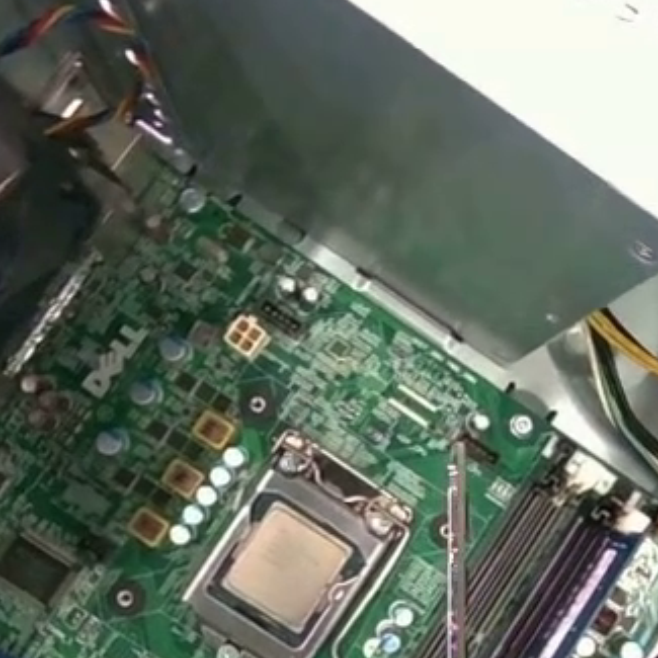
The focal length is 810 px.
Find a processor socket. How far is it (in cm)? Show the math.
Pixel: (316, 537)
Edge pixels: (243, 651), (354, 472)
Apparent span = √((354 − 243)² + (651 − 472)²) = 211 px
Physical span ≈ 6.7 cm
Distance from the camera = focal length × physical span / apparent span = 810 × 6.7 / 211 = 25.7 cm
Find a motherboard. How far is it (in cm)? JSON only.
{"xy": [140, 620], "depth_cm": 25.6}
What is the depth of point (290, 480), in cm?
25.9
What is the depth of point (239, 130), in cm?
21.8
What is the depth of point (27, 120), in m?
0.163
